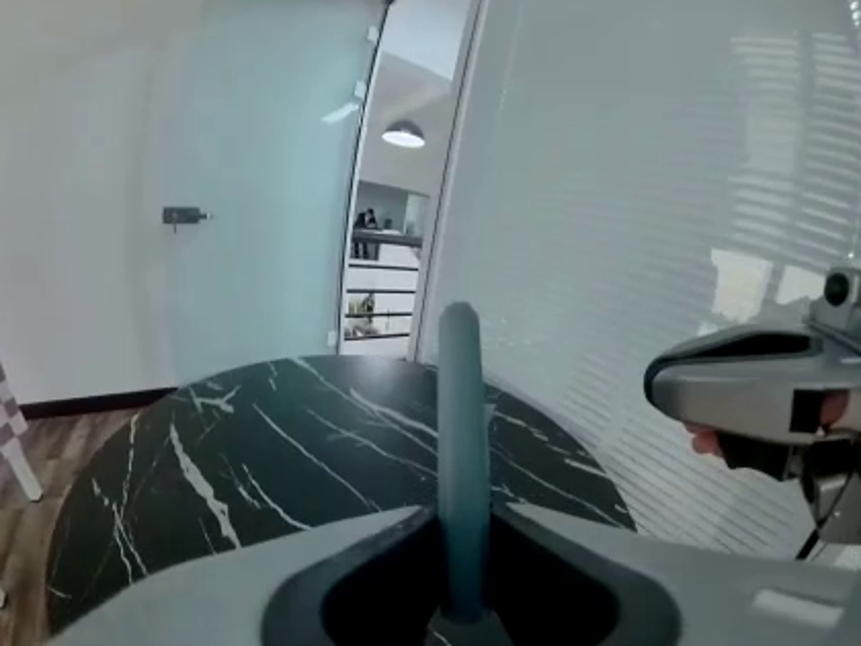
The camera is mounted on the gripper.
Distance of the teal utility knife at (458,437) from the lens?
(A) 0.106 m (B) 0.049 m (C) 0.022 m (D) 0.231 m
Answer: (A)
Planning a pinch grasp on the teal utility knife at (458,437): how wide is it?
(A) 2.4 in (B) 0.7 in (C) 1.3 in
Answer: (B)
